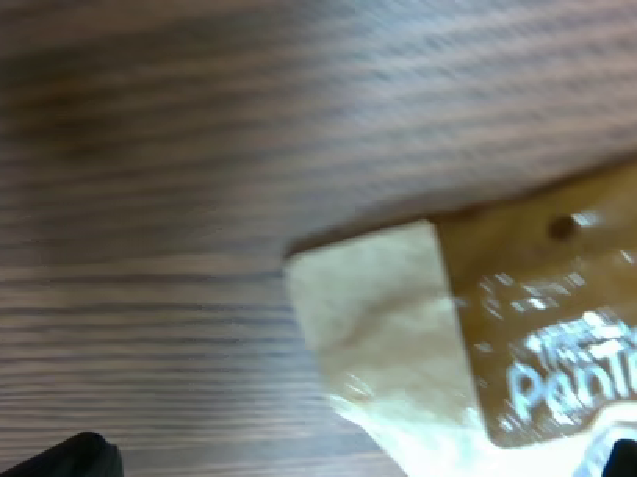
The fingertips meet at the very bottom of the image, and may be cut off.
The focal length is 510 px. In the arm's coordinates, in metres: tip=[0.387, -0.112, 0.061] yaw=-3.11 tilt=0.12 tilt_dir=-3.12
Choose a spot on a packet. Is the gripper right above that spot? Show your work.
Packet: pixel (537, 327)
Spot straight below the gripper: (328, 305)
Error right in the picture ≈ 0.054 m
Error up in the picture ≈ 0.002 m
Picture right, in the arm's axes = (cos(yaw), sin(yaw)) = (cos(-3.11), sin(-3.11)) = (-1.000, -0.032)
Picture up, in the arm's axes = (-sin(yaw), cos(yaw)) = (0.032, -1.000)
Move = error right × picture right + error up × picture up = 0.054 × (-1.000, -0.032) + 0.002 × (0.032, -1.000) = (-0.054, -0.004) m
Goal = tip + move = (0.387, -0.112) + (-0.054, -0.004) = (0.333, -0.116) m
Distance to move = √((-0.054)² + (-0.004)²) = 0.054 m
Lined up (within 0.02 m)? 0.054 ≥ 0.02, so no
